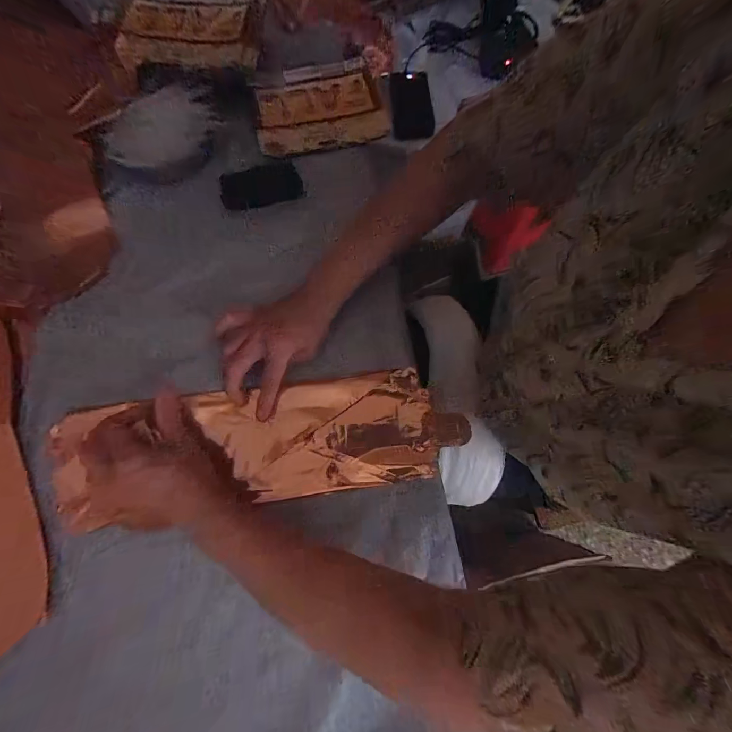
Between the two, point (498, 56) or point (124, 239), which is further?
point (498, 56)

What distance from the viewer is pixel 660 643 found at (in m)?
0.156

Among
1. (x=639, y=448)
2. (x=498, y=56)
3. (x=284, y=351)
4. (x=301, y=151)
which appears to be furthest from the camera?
(x=498, y=56)

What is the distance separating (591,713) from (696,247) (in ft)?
0.810

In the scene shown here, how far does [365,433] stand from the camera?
0.386 m

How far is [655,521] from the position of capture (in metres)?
0.195

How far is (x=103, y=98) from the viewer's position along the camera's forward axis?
44.9 centimetres

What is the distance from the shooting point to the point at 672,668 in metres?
0.148

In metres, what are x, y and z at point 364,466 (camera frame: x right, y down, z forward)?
(-0.001, 0.112, 0.376)

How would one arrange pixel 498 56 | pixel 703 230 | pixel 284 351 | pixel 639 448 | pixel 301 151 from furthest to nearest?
pixel 498 56 > pixel 301 151 > pixel 284 351 > pixel 639 448 > pixel 703 230

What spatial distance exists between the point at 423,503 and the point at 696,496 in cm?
23.1

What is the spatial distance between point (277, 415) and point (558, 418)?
28.3 cm

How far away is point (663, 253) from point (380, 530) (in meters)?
0.327

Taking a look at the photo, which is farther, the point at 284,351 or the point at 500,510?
the point at 500,510

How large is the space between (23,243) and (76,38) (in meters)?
0.331

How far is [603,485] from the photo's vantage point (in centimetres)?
23.2

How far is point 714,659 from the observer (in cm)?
14.2

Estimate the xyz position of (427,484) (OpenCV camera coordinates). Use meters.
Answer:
(0.068, 0.131, 0.372)

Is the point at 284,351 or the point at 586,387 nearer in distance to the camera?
the point at 586,387

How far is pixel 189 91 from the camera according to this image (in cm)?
45.8

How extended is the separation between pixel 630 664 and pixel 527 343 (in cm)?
22.9

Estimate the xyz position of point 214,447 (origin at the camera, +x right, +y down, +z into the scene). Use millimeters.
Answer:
(-168, 91, 375)

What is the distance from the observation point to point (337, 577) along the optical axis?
285mm
